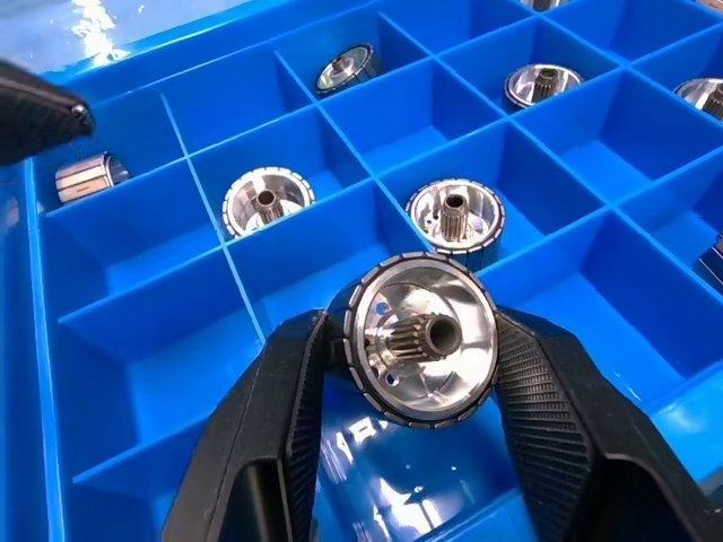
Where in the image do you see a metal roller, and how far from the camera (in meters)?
(420, 337), 0.087 meters

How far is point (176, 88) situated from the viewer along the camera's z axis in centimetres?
19.0

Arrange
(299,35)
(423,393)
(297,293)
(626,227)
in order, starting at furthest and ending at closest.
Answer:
(299,35) → (297,293) → (626,227) → (423,393)

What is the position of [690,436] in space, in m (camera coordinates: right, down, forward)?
(0.068, 0.034, 0.090)

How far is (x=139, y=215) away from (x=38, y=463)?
0.098 meters

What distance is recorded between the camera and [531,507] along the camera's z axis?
78 millimetres

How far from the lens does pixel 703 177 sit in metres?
0.150

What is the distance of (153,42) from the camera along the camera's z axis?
0.182 m

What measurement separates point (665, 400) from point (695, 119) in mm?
113

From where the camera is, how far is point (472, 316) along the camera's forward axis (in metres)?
0.094

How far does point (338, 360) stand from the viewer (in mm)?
93

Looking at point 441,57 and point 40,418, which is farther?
point 441,57

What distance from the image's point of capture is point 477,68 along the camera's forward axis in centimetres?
19.6

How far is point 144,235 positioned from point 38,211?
0.119 ft

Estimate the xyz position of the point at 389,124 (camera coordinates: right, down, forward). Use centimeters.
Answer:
(1.5, -6.5, 19.7)

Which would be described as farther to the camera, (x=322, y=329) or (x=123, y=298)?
(x=123, y=298)

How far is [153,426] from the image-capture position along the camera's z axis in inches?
5.64

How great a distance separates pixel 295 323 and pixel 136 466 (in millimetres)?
58
